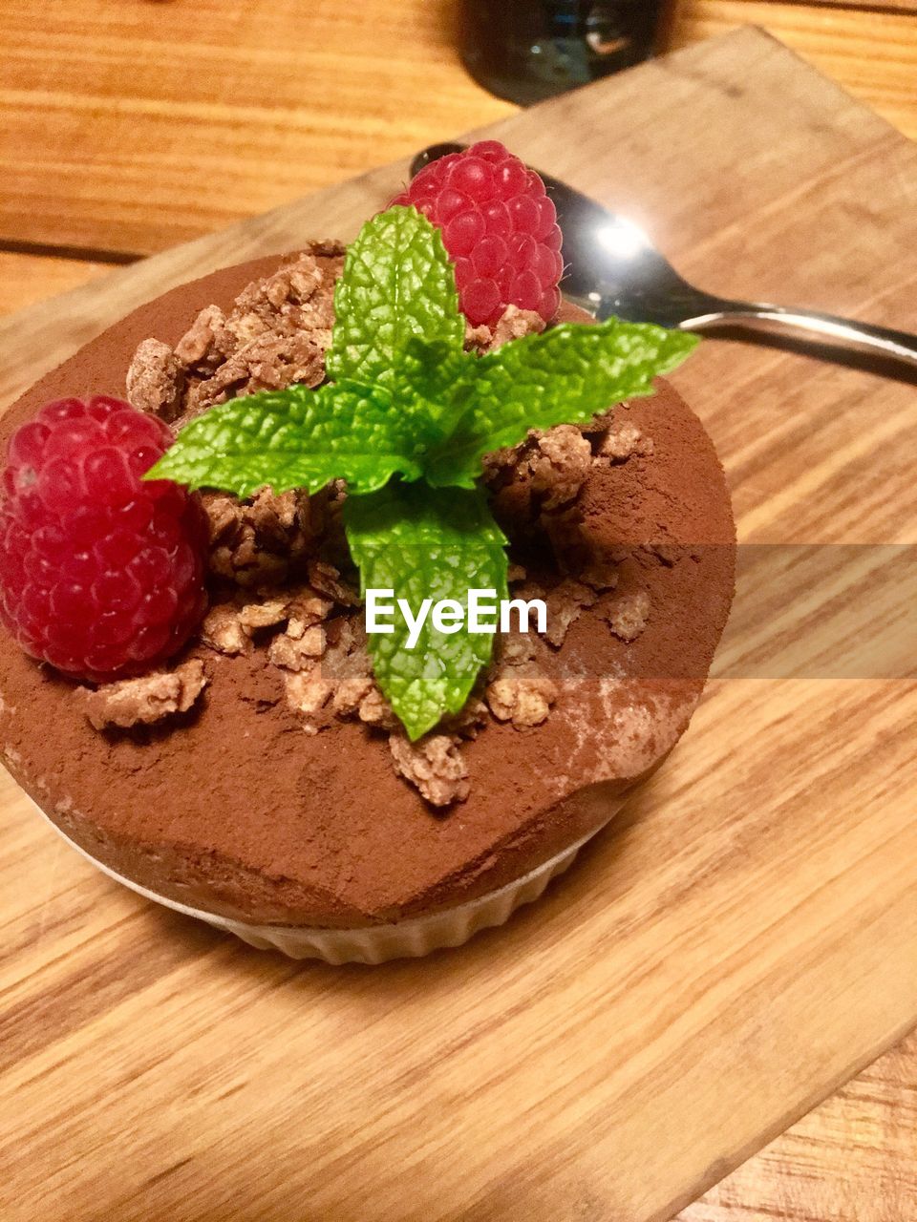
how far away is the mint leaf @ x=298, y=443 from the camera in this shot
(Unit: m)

It's 0.189m away.

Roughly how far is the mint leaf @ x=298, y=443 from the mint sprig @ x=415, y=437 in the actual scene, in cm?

They're about 1.4cm apart.

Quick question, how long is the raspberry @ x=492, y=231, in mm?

Looks like 24mm.

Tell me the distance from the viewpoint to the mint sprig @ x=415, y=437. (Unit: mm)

194mm or so.

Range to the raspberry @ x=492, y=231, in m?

Approximately 0.210m.

